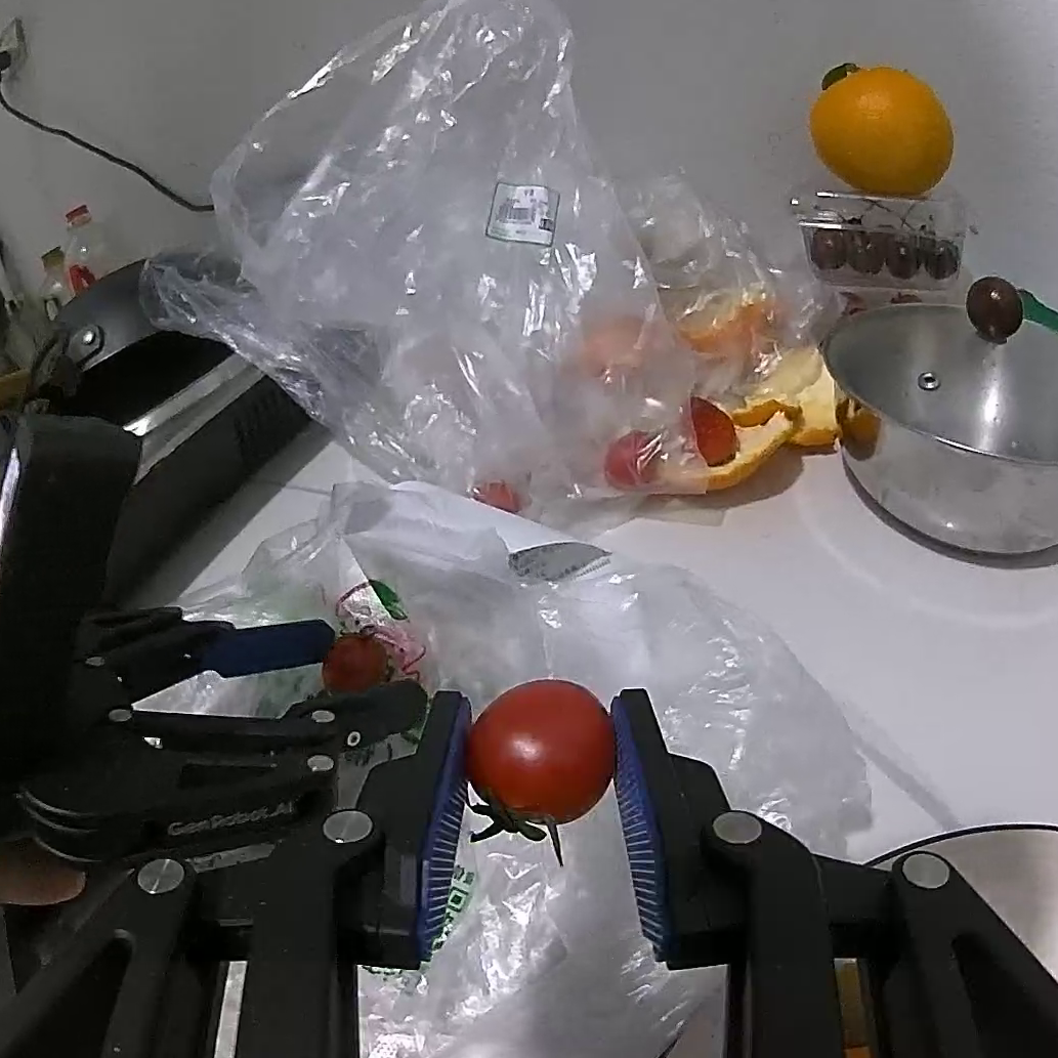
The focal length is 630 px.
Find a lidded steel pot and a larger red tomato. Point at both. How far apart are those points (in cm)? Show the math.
Lidded steel pot: at (979, 426), depth ≈ 26.7 cm
Larger red tomato: at (541, 749), depth ≈ 10.4 cm
Gap across the image ≈ 24.9 cm
Depth gap = 26.7 − 10.4 = 16.3 cm
Straight-line distance = √(gap across the image² + depth gap²) = √(24.9² + 16.3²) = 29.8 cm
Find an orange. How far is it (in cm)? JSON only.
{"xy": [882, 129], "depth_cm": 27.6}
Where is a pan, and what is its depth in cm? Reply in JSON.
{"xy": [127, 309], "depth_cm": 41.6}
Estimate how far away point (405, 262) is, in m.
0.274
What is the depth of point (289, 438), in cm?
46.4
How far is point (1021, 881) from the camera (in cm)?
11.7
